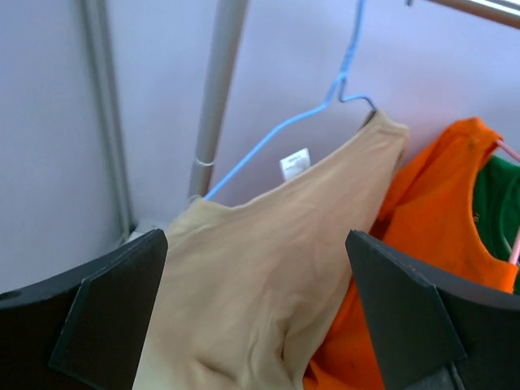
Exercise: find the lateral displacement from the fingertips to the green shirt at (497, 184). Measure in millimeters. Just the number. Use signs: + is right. +275
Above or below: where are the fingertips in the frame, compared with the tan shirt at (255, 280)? above
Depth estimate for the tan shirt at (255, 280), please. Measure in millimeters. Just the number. 350
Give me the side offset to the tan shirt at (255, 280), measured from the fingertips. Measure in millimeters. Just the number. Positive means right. -5
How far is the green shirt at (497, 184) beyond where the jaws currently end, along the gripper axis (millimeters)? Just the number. 167
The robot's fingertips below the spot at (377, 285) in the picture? no
